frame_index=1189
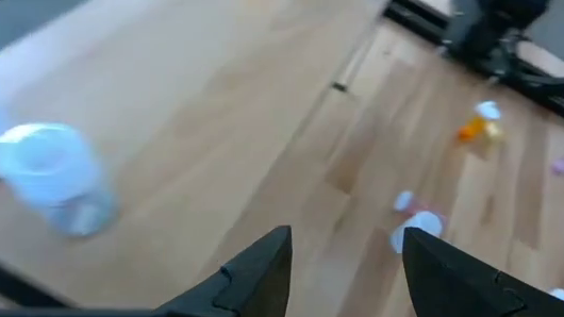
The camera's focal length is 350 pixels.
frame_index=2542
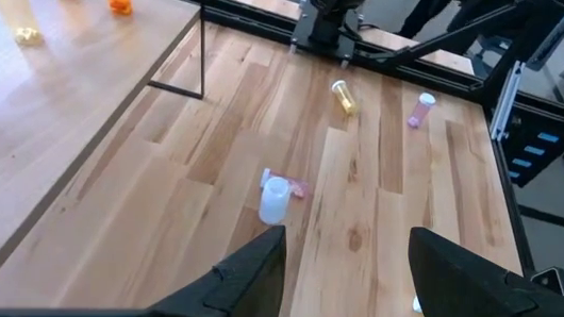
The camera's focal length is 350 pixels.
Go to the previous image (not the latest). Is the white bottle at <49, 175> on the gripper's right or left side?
The answer is left.
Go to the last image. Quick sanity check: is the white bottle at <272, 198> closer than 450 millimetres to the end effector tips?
yes
